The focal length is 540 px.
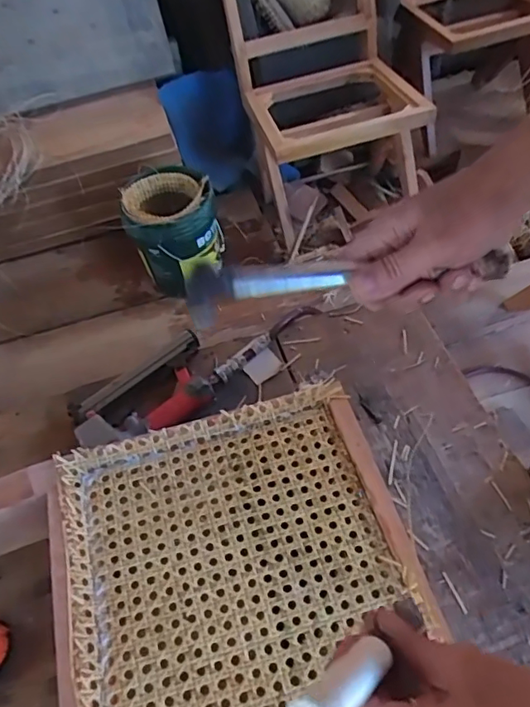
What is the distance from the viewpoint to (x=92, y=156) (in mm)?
1601

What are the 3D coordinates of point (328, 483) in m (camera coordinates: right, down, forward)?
(0.060, 0.124, 0.518)

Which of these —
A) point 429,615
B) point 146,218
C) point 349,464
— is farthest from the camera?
point 146,218

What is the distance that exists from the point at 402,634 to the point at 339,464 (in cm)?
19.8

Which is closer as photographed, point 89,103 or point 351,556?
point 351,556

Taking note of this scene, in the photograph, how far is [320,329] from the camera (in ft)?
2.474

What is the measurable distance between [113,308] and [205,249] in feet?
1.132

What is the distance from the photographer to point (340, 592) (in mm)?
460

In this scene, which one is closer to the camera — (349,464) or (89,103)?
(349,464)

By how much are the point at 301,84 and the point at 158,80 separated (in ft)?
1.530

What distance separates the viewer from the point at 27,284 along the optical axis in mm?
1637

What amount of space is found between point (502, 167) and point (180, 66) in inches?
70.84

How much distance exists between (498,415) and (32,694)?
4.163ft

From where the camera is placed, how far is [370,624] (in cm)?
35.6

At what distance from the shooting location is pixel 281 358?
73.2cm

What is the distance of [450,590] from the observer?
1.589 feet

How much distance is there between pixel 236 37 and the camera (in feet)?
6.497

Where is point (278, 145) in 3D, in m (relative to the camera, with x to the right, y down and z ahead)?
(0.041, -0.617, 1.608)

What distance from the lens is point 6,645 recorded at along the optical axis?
53.9 cm

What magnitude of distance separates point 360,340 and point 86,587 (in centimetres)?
45.4

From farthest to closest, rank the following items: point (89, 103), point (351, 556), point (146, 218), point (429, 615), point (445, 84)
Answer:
point (445, 84), point (89, 103), point (146, 218), point (351, 556), point (429, 615)

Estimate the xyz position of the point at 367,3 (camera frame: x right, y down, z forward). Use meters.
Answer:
(0.355, -1.213, 1.881)

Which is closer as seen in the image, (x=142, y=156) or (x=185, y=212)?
(x=185, y=212)
